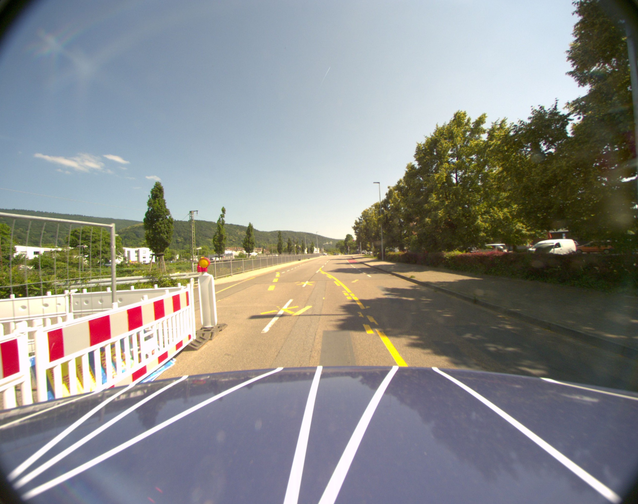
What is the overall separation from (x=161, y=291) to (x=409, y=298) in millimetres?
11160

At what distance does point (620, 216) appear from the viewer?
238 inches

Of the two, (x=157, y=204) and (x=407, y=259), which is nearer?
(x=157, y=204)

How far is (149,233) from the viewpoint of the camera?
1267 centimetres

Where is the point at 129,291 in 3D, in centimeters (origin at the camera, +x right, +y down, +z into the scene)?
(-857, 164, 1003)

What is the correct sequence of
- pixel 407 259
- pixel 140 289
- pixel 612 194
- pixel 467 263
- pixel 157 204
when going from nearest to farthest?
1. pixel 612 194
2. pixel 140 289
3. pixel 467 263
4. pixel 157 204
5. pixel 407 259

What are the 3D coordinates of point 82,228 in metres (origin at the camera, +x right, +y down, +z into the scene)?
(-82.60, -9.13, 77.76)

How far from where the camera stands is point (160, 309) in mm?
3871

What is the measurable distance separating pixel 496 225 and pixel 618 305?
29.5 feet

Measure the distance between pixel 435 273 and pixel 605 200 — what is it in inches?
313

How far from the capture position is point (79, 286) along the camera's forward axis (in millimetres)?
8939

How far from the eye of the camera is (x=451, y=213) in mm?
14561

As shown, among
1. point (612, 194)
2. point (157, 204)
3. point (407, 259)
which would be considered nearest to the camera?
point (612, 194)

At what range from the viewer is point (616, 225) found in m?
6.13

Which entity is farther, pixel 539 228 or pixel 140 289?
pixel 140 289

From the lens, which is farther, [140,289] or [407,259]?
[407,259]

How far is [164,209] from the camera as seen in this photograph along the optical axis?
13.5 m

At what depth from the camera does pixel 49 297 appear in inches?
315

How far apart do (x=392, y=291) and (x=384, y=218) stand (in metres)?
21.0

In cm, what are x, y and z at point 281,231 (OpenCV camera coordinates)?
(-711, -429, 4148)

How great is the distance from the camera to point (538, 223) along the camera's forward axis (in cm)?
763

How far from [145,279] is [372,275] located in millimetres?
12501

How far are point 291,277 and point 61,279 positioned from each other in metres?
10.6
